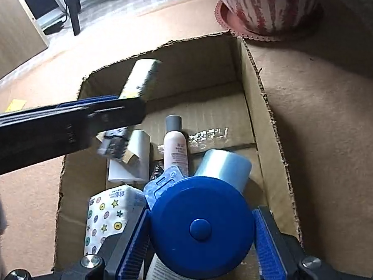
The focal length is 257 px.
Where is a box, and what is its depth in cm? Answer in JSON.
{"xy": [257, 90], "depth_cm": 19.3}
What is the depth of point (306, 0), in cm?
22.7
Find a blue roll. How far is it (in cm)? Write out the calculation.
Location: (226, 168)
Edge pixels: (202, 159), (249, 177)
Size in the image = √((249 - 202)² + (177 - 159)²) = 50 px
Actual size ≈ 4.0 cm
Depth = focal length · actual size / size in the image = 257 · 4.0 / 50 = 20.6 cm
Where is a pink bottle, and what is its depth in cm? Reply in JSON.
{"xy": [175, 144], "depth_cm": 22.5}
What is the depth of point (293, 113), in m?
0.239
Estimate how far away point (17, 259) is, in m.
0.234
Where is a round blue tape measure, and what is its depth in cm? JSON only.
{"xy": [201, 230], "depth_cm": 10.5}
